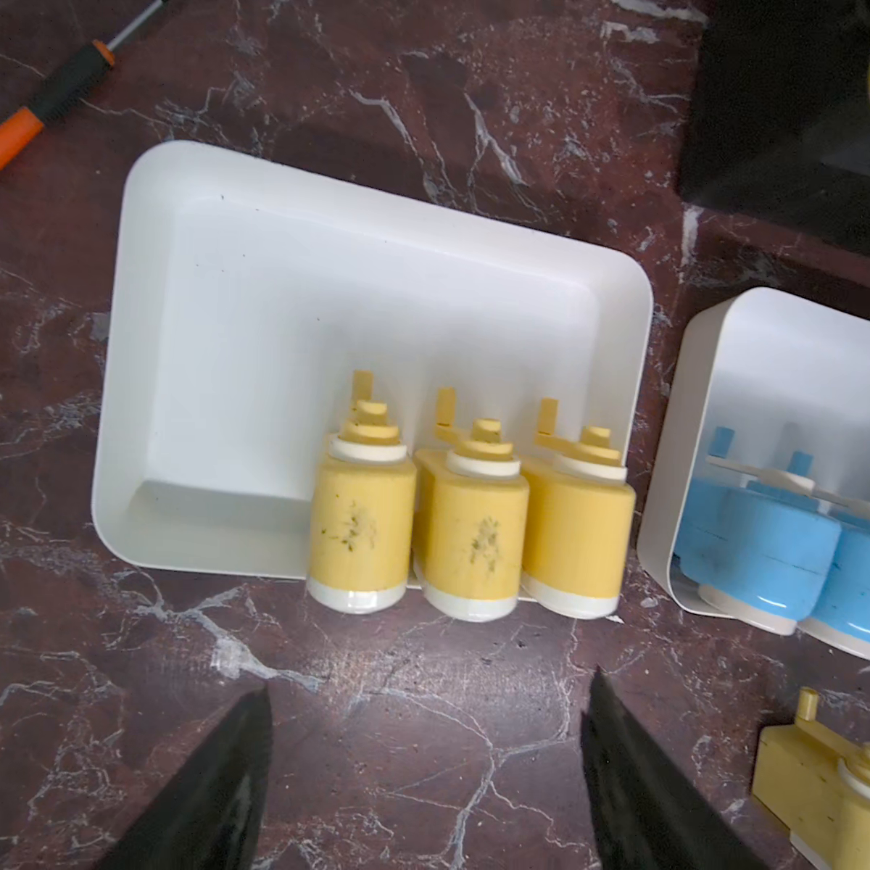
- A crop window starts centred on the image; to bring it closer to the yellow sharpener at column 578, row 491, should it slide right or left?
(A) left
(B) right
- (B)
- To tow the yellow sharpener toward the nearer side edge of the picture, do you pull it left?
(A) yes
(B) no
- (B)
